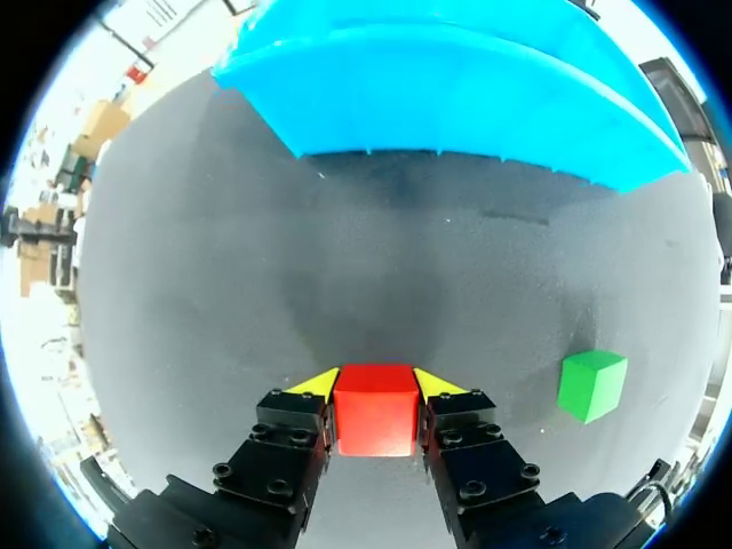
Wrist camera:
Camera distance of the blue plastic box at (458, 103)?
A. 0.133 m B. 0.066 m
B
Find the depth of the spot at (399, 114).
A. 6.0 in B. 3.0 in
B
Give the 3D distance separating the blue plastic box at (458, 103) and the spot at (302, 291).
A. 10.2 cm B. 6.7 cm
A
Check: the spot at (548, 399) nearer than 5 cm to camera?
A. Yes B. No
B
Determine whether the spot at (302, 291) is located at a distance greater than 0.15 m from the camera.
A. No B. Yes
A
